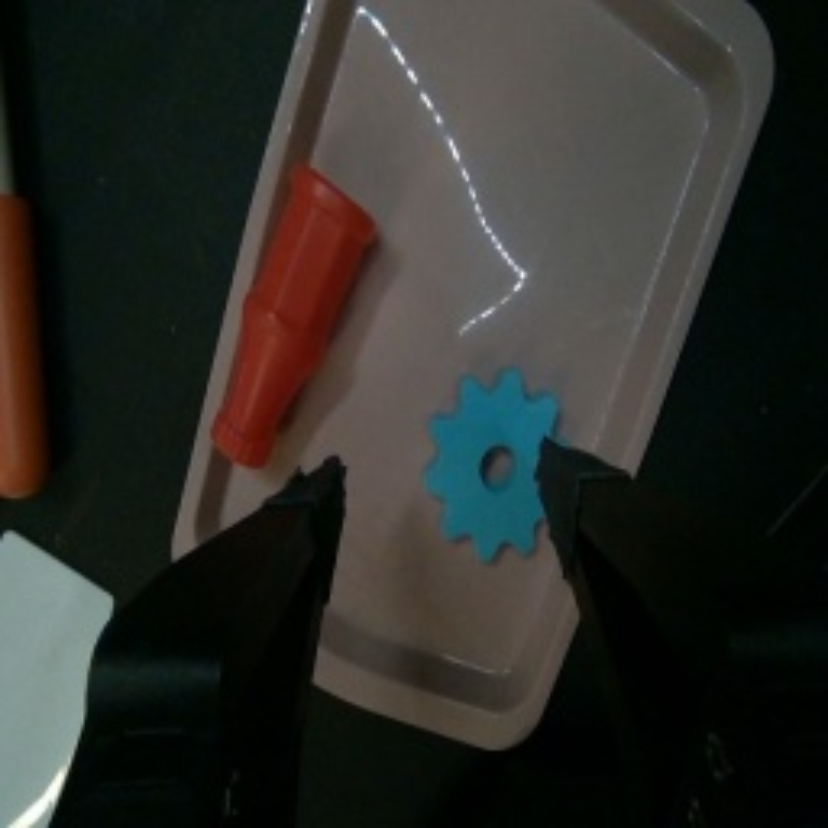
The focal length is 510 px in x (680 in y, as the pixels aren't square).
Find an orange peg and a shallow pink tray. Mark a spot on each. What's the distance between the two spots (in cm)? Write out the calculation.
Orange peg: at (292, 308), depth ~ 15.5 cm
Shallow pink tray: at (645, 195), depth ~ 18.0 cm
Offset across the image ~ 12.4 cm
Depth offset = 18.0 - 15.5 = 2.5 cm
Distance = sqrt(offset across the image**2 + depth offset**2) = sqrt(12.4**2 + 2.5**2) = 12.6 cm
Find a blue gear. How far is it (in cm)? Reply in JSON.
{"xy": [490, 464], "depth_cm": 19.1}
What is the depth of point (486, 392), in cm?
18.6
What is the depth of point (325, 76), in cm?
17.1
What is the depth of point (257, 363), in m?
0.156
